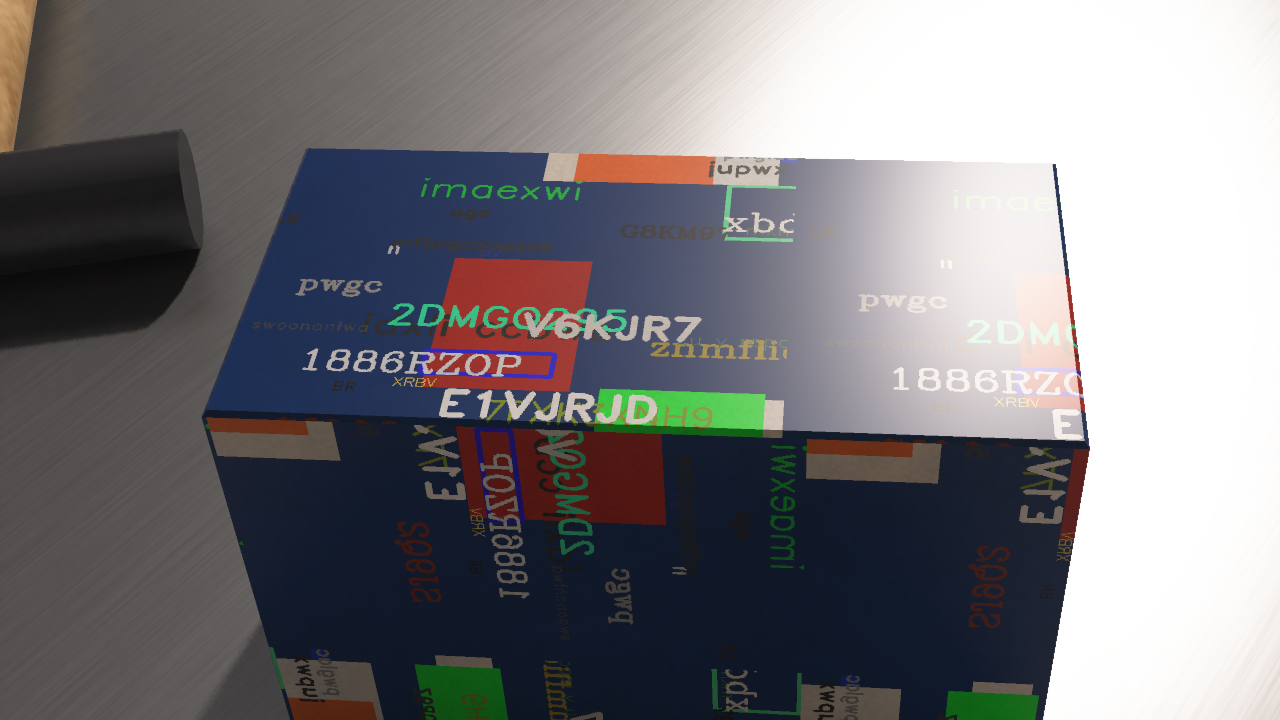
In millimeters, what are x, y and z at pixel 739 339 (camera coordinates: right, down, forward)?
(15, -3, 270)

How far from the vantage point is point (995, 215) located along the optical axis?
28.9cm

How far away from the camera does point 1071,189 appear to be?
0.415m

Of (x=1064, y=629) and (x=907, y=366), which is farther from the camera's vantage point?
(x=1064, y=629)

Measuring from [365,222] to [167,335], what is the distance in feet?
0.372

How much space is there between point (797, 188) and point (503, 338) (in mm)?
58

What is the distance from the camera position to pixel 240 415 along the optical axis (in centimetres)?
26.4

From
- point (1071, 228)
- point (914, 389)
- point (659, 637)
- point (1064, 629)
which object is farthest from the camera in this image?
point (1071, 228)

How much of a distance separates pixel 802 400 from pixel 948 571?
0.119 ft

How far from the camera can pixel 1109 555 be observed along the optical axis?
1.096 feet

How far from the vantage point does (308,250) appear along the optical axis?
0.291 m

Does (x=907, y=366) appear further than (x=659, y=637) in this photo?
No

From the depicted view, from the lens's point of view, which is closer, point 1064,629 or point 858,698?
point 858,698

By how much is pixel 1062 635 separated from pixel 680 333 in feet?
0.326

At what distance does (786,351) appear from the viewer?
0.879 feet

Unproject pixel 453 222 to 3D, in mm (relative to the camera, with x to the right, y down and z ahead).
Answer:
(-30, -22, 294)

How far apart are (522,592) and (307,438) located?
44 mm

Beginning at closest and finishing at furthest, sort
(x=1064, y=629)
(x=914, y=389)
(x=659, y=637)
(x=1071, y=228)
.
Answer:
1. (x=914, y=389)
2. (x=659, y=637)
3. (x=1064, y=629)
4. (x=1071, y=228)

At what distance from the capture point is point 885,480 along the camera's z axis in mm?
260

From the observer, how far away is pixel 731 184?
0.298 m

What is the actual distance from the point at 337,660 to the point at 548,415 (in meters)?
0.069

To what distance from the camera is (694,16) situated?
1.561 ft

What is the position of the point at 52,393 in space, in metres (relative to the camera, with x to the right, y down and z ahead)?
(-0.123, 0.007, 0.380)
